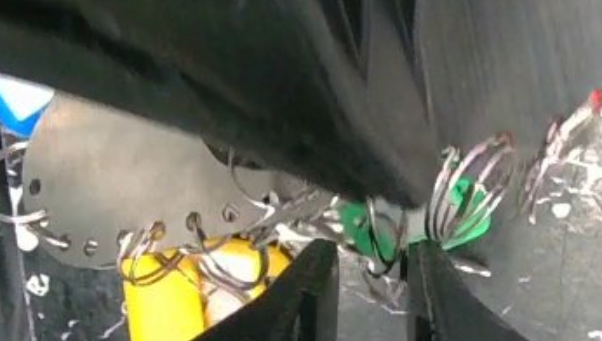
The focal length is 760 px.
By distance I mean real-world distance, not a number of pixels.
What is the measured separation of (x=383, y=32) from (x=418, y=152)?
2.2 cm

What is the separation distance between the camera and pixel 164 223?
176mm

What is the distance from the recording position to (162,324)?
20.4 centimetres

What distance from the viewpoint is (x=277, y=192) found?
0.543 ft

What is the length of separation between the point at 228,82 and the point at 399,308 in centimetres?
12.9

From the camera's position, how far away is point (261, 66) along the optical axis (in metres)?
0.077

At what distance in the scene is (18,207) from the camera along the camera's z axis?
213 mm

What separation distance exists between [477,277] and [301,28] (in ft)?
0.431

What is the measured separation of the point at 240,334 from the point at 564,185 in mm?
109

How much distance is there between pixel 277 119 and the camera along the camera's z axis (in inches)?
3.58

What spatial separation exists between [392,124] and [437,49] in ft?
0.143

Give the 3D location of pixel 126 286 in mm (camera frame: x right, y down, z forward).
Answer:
(-45, 30, 206)

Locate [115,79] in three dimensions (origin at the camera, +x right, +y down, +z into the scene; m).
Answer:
(-0.019, -0.009, 0.081)

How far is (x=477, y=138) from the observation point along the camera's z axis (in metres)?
0.141

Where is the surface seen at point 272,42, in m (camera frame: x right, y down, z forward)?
(-0.002, -0.012, 0.073)

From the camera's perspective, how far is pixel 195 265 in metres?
0.194

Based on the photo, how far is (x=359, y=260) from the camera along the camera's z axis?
19.7 cm
